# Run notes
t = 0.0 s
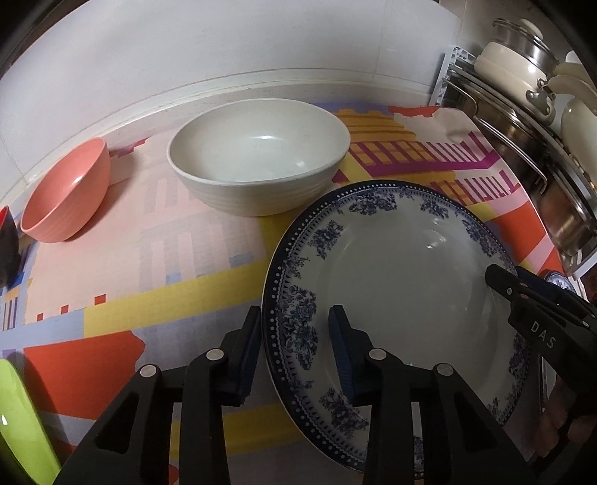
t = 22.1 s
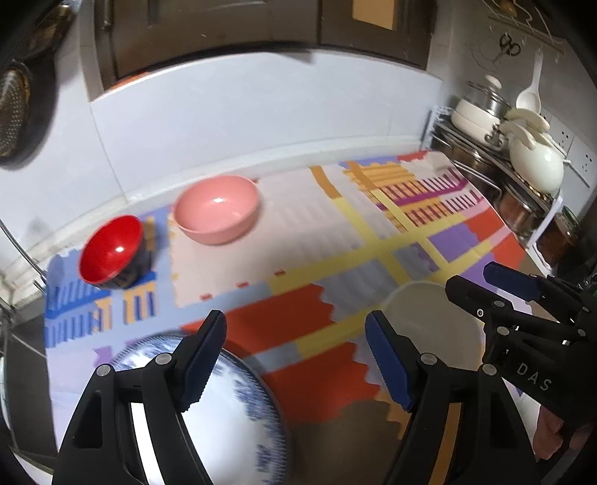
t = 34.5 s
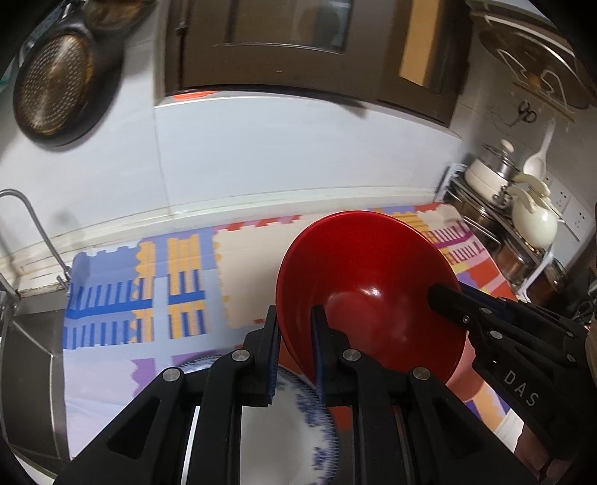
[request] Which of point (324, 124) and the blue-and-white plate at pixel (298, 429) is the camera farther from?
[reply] point (324, 124)
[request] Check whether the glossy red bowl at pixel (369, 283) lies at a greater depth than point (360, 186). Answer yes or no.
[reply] no
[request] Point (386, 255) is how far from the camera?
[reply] 14.5cm
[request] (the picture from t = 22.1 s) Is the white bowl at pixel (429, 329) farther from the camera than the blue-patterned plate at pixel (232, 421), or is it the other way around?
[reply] the white bowl
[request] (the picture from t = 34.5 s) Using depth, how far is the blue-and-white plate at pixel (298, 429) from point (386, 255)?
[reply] 19.2cm
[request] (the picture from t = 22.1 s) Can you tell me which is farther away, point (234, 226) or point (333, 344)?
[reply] point (234, 226)
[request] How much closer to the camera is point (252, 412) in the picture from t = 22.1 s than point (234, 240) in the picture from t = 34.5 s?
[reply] 22.2cm
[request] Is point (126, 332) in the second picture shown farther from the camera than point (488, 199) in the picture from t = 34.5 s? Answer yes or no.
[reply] no
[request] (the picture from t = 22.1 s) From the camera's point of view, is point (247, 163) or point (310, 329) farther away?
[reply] point (247, 163)
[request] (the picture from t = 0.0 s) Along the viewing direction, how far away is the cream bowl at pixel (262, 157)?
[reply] 18.0cm
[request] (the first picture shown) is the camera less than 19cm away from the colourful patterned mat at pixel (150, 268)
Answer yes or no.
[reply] yes
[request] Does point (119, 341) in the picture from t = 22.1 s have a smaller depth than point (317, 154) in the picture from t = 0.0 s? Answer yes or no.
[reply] no
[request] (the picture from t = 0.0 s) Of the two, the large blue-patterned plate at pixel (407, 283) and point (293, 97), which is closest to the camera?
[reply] the large blue-patterned plate at pixel (407, 283)
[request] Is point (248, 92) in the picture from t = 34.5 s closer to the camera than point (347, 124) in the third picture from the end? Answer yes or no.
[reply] no
